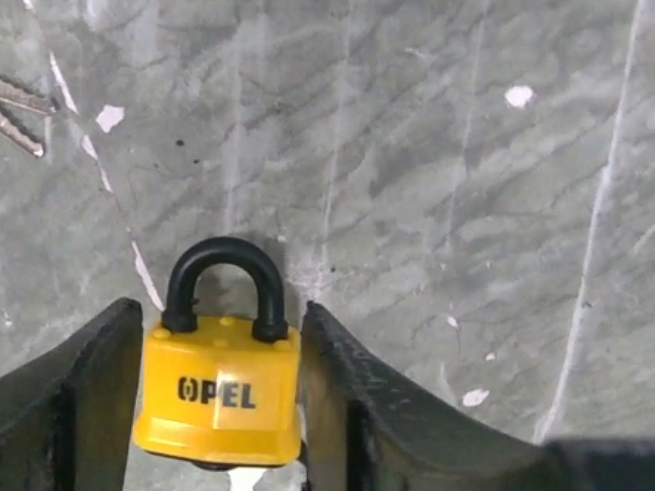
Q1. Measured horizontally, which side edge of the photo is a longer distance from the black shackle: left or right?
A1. right

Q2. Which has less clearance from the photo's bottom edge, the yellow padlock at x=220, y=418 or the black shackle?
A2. the yellow padlock

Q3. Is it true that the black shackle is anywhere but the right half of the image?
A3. yes

